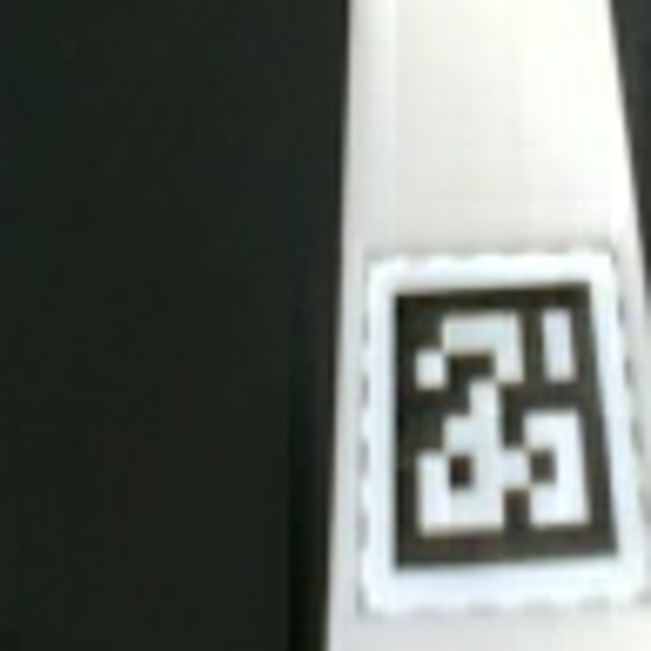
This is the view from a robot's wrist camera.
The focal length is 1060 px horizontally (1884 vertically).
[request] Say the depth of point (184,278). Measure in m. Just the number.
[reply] 0.202
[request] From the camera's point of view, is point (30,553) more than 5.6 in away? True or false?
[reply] true
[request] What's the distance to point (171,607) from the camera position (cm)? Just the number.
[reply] 17.4
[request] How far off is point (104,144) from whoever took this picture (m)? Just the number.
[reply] 0.219
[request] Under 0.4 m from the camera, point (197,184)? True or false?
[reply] true
